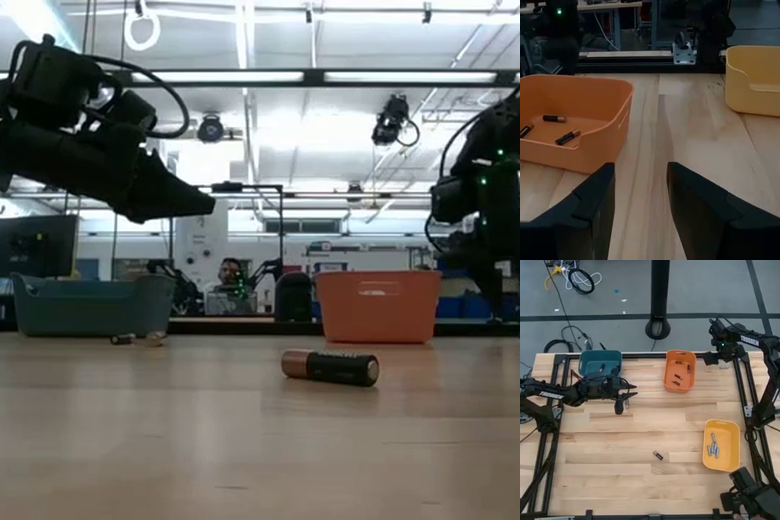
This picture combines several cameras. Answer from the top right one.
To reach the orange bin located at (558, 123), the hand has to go left.
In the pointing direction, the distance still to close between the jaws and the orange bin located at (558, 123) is 29.1 cm.
